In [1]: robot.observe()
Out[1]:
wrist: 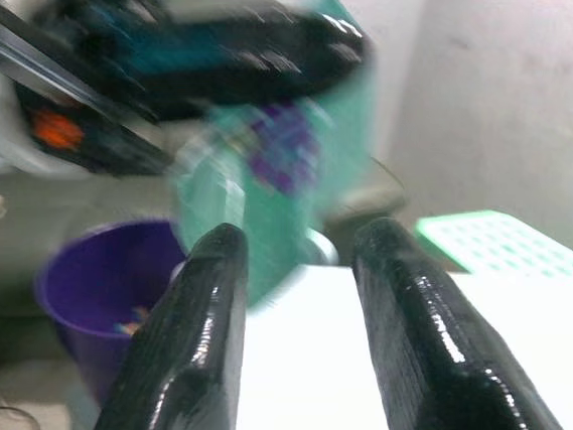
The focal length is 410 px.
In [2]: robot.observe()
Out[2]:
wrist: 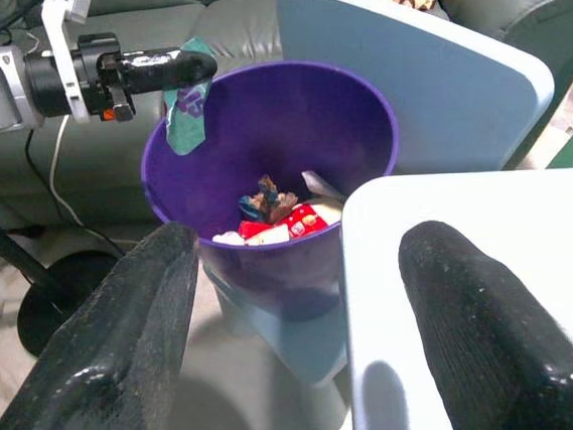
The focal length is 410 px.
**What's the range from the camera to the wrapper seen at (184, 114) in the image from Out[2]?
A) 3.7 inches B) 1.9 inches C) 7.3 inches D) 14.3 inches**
D

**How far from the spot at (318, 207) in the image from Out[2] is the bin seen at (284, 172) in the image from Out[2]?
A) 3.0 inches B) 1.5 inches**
A

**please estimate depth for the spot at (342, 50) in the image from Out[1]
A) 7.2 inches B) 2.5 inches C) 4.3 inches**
C

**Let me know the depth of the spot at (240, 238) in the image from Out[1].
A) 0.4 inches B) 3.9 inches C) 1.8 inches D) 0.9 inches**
B

